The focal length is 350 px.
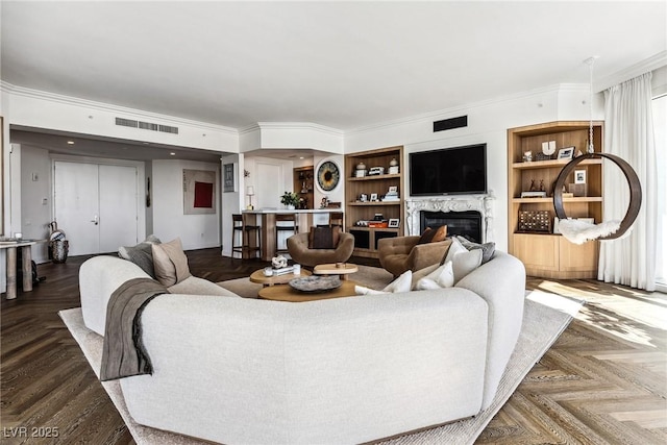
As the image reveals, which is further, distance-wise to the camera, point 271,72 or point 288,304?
point 271,72

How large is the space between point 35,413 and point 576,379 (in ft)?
10.2

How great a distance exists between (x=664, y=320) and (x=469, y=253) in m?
2.43

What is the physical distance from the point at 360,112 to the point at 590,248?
13.4ft

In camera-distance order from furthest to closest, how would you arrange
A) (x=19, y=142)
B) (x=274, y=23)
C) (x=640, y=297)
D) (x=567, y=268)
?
(x=19, y=142)
(x=567, y=268)
(x=640, y=297)
(x=274, y=23)

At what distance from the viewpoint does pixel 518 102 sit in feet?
17.2

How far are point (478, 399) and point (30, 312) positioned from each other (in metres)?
4.34

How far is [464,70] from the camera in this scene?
4.29 metres

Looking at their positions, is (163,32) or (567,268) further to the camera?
(567,268)

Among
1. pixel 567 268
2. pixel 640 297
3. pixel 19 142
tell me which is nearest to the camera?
pixel 640 297

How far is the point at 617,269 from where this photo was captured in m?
4.60

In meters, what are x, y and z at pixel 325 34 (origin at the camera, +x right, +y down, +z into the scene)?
(-0.07, -1.79, 3.34)

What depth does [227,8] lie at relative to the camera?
2.87m

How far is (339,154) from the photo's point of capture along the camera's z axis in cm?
769

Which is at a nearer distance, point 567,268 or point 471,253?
point 471,253

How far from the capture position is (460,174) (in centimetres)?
589

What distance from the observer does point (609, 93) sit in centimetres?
468

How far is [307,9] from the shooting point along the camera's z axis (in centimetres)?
291

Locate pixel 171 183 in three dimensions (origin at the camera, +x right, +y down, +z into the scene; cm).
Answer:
(-408, -97, 884)

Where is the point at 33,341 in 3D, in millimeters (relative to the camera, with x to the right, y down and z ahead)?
(-2454, 973, 2873)

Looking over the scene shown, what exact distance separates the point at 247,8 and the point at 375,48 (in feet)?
4.52

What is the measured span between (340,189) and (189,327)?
654cm

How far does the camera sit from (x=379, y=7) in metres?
2.88
